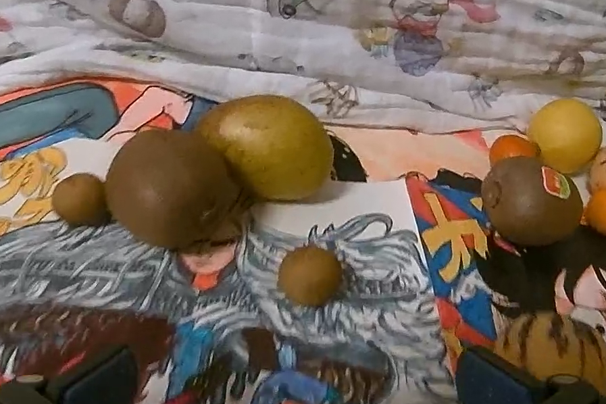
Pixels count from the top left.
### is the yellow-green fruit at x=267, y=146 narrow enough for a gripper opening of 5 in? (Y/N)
Y

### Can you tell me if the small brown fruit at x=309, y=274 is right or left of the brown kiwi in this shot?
right

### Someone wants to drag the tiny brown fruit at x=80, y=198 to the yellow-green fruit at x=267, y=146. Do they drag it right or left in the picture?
right

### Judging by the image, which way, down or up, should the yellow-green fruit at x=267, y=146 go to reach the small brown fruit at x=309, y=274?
down

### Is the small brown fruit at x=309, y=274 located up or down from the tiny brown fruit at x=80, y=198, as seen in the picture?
down

